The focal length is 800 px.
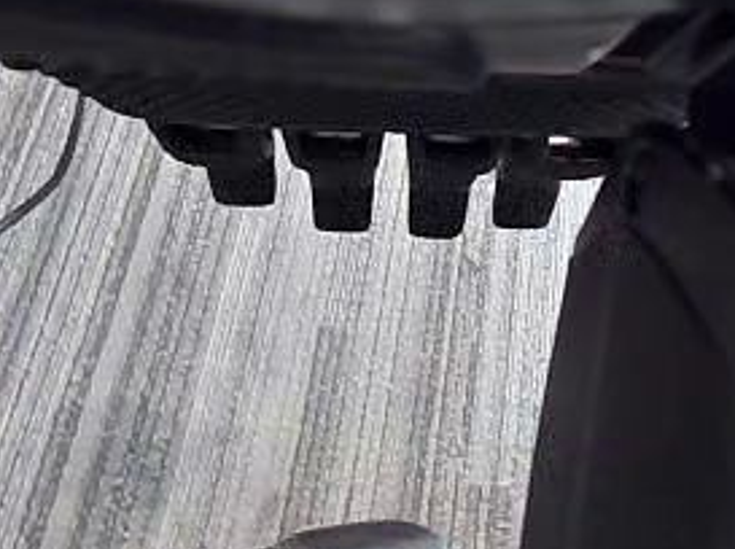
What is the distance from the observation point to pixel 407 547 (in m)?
0.536

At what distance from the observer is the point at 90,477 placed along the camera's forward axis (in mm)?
554

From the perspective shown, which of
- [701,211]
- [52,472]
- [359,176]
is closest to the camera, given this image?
[701,211]

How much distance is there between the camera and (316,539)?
53.1cm

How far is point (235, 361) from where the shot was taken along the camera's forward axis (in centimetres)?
58.4

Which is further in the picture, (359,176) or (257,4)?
(359,176)

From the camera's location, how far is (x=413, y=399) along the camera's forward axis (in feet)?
1.930

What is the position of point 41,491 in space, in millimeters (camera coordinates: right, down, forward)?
(-214, 144, 548)

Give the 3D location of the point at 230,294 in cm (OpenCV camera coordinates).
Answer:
(-10.0, 1.5, 59.8)

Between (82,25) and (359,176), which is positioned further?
(359,176)

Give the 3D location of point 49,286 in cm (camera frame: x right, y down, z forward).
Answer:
(-22.5, 0.9, 58.8)

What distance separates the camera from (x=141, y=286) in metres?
0.593

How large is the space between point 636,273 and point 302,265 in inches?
21.90

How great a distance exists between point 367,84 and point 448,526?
53.9 centimetres

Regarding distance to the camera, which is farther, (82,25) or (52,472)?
(52,472)

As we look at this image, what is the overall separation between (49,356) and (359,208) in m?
0.484

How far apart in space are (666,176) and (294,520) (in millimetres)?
534

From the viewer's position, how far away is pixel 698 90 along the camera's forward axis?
59mm

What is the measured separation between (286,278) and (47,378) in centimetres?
17.7

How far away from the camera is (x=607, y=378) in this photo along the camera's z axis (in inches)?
2.33

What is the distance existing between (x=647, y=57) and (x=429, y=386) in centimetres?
54.3

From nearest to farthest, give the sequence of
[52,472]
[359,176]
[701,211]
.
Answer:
1. [701,211]
2. [359,176]
3. [52,472]

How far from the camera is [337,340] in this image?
0.596 m
